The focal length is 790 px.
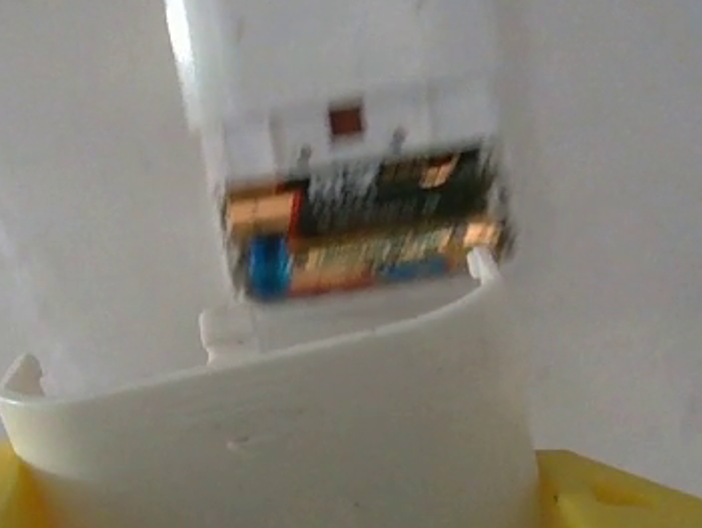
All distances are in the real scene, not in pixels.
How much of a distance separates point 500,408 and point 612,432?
0.260 ft

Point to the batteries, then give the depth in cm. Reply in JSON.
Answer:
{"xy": [360, 227], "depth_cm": 13.5}

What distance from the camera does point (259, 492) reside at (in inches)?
3.10

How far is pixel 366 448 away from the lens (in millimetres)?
78

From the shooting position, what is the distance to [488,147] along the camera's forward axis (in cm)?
13.1

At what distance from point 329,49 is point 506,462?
0.072 meters

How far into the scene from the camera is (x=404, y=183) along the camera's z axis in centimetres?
13.3

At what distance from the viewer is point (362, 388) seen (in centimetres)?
7.6

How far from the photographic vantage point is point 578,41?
14.1 centimetres

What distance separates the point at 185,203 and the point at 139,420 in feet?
0.250

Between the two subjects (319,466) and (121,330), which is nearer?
(319,466)

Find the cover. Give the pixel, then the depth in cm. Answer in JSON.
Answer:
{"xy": [289, 468], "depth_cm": 7.8}

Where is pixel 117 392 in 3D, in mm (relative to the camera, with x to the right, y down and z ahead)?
(-22, 12, 75)

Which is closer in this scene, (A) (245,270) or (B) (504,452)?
(B) (504,452)

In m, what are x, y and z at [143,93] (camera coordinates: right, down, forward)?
(-0.039, -0.032, 0.144)

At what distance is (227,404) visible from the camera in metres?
0.075

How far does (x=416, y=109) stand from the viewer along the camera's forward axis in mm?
128

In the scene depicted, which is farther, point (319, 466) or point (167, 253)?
point (167, 253)

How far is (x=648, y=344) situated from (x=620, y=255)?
0.017 m
